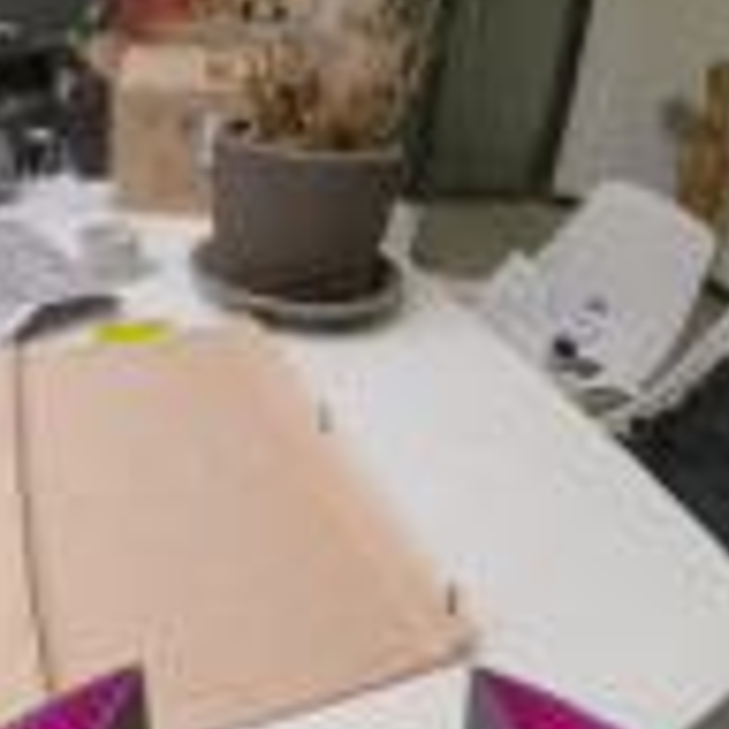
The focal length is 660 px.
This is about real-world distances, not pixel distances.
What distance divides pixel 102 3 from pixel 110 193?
1.599 metres

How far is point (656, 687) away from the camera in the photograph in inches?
16.13

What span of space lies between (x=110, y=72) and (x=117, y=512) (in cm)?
75.4

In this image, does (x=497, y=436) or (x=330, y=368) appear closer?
(x=497, y=436)

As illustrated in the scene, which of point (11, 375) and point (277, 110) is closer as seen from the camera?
point (11, 375)

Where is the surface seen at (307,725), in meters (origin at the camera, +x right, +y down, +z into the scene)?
(-0.032, 0.215, 0.355)

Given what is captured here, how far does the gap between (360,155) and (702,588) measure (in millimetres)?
546

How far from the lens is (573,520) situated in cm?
55.7

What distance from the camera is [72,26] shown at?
2.115 metres

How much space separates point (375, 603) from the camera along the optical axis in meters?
0.444

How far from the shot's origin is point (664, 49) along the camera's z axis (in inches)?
134.25

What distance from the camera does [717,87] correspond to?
113.86 inches

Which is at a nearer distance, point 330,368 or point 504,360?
point 330,368

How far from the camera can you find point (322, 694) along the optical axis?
0.369 meters

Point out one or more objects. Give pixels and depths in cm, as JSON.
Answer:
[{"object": "large brown paper sheet", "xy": [110, 535], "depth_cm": 45.3}, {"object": "white table", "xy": [527, 535], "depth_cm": 53.2}, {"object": "potted plant", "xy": [299, 193], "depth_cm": 69.3}]

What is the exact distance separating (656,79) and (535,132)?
0.895 meters

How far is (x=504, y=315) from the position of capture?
1.528m

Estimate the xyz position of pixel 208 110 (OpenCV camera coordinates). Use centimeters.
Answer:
(-23.0, -39.4, 94.5)
